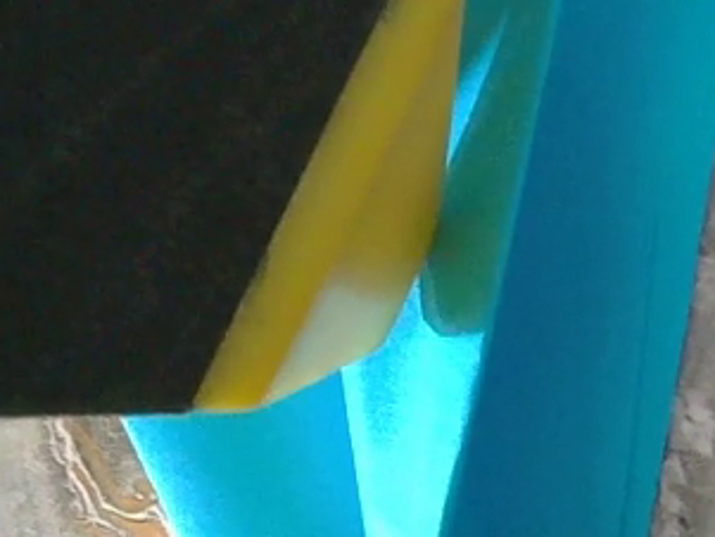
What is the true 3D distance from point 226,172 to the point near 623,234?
about 58 mm
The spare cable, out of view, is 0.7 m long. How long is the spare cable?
The spare cable is 0.7 m long.
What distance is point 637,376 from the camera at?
about 96 mm
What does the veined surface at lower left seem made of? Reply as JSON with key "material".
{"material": "stone or a stone-look finish"}
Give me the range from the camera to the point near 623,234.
about 100 mm
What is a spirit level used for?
A spirit level is used to check whether a surface is level or upright.
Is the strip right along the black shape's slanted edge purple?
No, it's yellow.
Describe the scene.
A large black shape fills the upper left, with a yellow and pale, slightly blurry piece along its edge. Behind it are bright blue and teal surfaces, one with a greenish rounded shape against it. A grey, stone-like surface with brown and white veins shows at the lower left, and more grey shows at the right edge.
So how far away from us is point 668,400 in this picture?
about 95 mm
